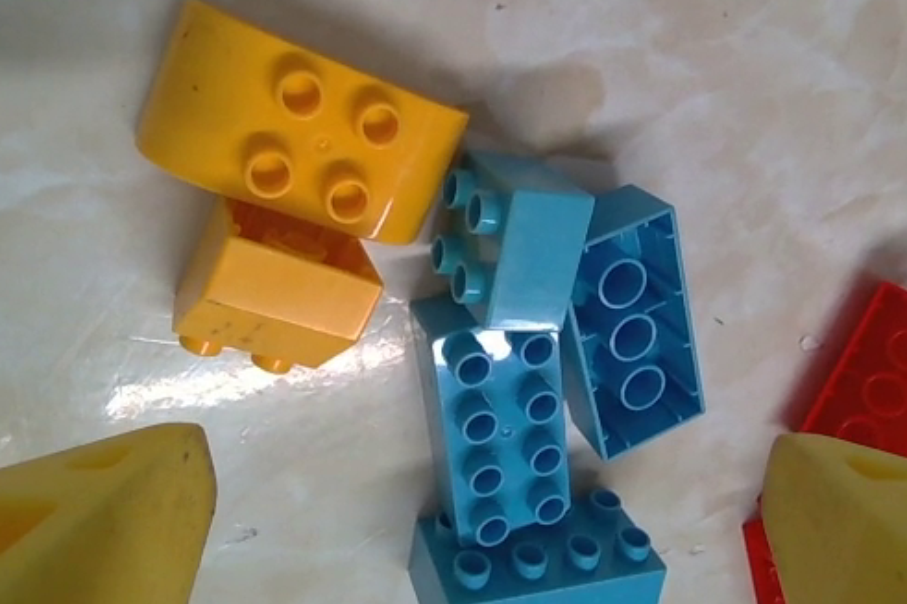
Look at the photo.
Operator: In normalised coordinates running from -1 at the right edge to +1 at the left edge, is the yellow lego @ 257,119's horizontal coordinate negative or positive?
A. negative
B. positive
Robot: B.
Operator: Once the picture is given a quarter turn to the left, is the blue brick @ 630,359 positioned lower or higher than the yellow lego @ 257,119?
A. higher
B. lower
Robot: A.
